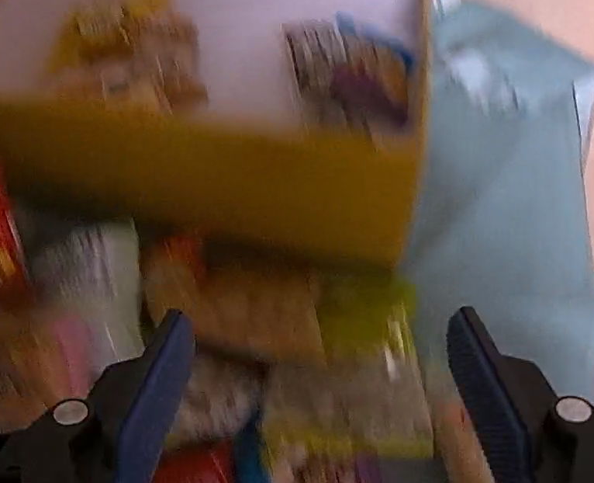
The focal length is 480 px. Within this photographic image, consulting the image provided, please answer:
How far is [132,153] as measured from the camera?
20.5 centimetres

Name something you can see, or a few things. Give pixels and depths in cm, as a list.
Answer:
- yellow-green packet (351, 387): 21.2 cm

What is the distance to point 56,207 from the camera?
0.948ft

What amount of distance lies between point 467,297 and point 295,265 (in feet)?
0.323

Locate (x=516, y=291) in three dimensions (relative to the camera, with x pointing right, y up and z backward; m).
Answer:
(0.127, -0.031, -0.256)

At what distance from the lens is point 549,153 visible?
30.2cm

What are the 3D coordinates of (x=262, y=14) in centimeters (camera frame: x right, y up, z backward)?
(-3.1, 19.0, -37.1)

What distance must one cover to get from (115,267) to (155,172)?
5.3 centimetres

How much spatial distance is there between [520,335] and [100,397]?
228 mm

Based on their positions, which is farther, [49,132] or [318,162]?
[49,132]

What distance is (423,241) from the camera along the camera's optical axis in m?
0.277

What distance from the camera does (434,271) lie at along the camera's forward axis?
268 mm

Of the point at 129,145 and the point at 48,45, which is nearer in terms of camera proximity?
the point at 129,145

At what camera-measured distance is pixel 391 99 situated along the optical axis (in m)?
0.309

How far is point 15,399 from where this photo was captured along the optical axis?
193 millimetres

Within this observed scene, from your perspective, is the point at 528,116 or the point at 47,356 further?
the point at 528,116

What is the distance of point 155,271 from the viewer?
25.0 centimetres

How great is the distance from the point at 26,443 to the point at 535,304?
259 mm
